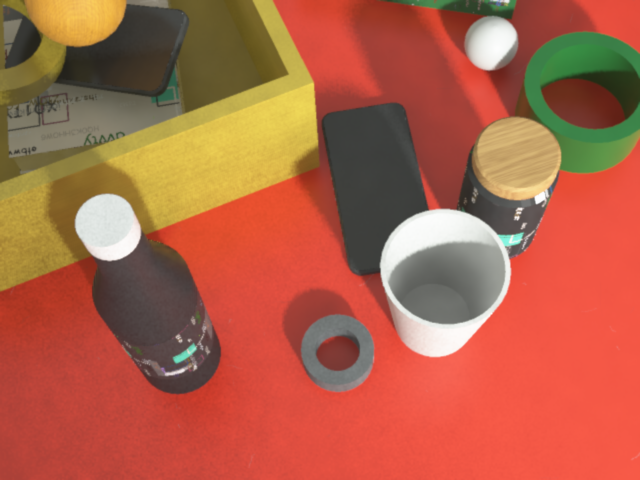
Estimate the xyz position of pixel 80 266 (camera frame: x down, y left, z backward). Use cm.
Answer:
(2.0, 18.3, -72.9)

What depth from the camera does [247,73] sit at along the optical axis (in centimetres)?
79.1

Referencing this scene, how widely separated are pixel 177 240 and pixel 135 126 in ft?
0.312

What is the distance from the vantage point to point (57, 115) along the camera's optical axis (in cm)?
74.9

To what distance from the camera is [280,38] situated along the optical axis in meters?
0.663

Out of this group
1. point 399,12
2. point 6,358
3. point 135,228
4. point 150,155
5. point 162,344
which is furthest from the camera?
point 399,12

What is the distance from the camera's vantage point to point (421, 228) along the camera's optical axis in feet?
2.096

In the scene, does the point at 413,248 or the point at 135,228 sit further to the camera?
the point at 413,248

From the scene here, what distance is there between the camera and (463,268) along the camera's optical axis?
0.676 metres

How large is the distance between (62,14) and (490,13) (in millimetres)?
354

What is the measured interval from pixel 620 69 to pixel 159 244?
40.2 centimetres

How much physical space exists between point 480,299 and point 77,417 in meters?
0.298

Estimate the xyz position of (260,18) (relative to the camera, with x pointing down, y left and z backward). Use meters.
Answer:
(-0.157, 0.042, -0.675)

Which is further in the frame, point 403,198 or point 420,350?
point 403,198

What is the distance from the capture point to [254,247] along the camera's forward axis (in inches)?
28.77

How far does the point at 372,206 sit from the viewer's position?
2.402ft

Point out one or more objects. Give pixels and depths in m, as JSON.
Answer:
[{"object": "phone", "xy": [372, 178], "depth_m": 0.742}, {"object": "cup", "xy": [443, 279], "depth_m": 0.702}]

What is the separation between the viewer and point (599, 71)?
765 millimetres
